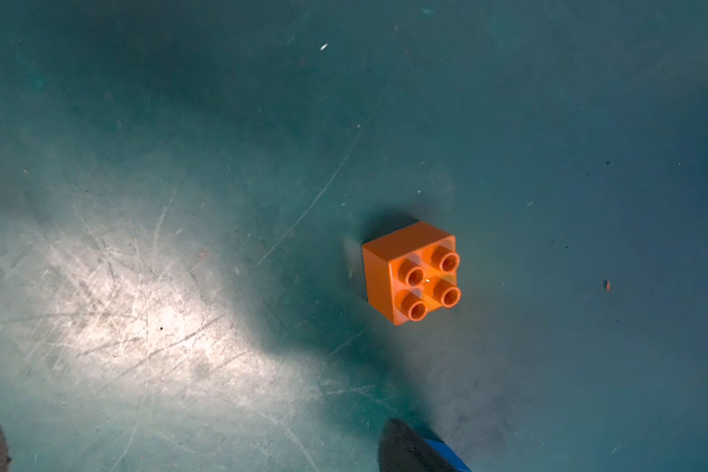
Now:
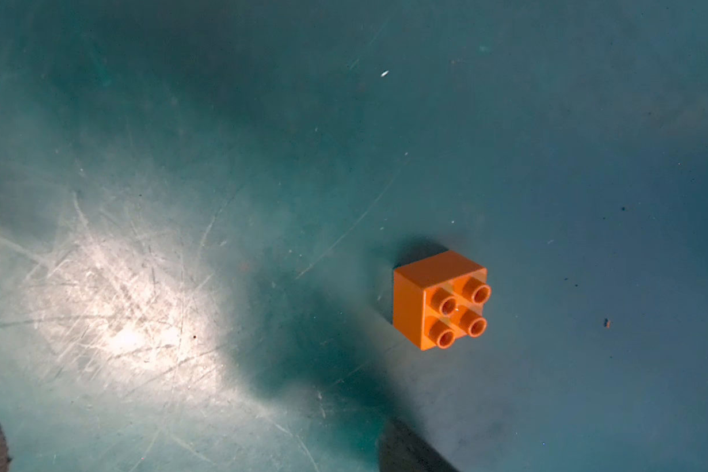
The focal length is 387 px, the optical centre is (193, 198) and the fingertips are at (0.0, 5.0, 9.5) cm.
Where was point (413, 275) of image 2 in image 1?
[379, 249]
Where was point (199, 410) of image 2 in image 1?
[176, 402]
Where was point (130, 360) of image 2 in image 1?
[99, 355]
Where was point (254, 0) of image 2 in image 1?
out of view
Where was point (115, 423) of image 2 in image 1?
[92, 420]
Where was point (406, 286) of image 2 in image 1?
[373, 261]
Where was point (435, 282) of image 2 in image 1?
[400, 254]
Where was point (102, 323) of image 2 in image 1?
[66, 320]
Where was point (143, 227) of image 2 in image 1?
[94, 223]
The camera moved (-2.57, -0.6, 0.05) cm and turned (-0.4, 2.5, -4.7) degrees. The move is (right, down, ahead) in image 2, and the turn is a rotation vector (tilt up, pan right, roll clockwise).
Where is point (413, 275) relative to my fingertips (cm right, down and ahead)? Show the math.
In image 1: (379, 249)
Lens distortion: small
With the camera's turn undone = (379, 249) rotated by (0.4, -2.5, 4.7) degrees = (354, 259)
Parallax in x = 354 − 413 = -59 px
Pixels from centre = 354 − 193 = 161 px
Depth = (focal length × move right − pixels from centre × move ahead) ÷ parallax = (387 × (-2.57) − 161 × 0.05) ÷ (-59) = (-994.59 − 8.05) ÷ (-59) = -1002.64 ÷ (-59) = 17.0 cm
Right of the camera ≈ 9.8 cm
Down from the camera ≈ 3.2 cm
From the fingertips = (right, down, depth) − fingertips = (9.8, 3.2, 17.0) − (0.0, 5.0, 9.5) = (9.8, -1.8, 7.5) cm
Would closing now pinch that exact spot? no
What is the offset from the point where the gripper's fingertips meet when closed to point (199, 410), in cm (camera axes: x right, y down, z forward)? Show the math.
In image 1: (176, 402)
Lens distortion: small
With the camera's turn undone = (176, 402) rotated by (0.4, -2.5, 4.7) degrees = (143, 397)
Parallax in x = 143 − 199 = -56 px
Pixels from centre = 143 − 193 = -50 px
Depth = (focal length × move right − pixels from centre × move ahead) ÷ parallax = (387 × (-2.57) − (-50) × 0.05) ÷ (-56) = (-994.59 − (-2.5)) ÷ (-56) = -992.09 ÷ (-56) = 17.7 cm
Right of the camera ≈ 0.3 cm
Down from the camera ≈ 9.1 cm
From the fingertips = (right, down, depth) − fingertips = (0.3, 9.1, 17.7) − (0.0, 5.0, 9.5) = (0.3, 4.1, 8.2) cm
Would closing now pinch that exact spot? no
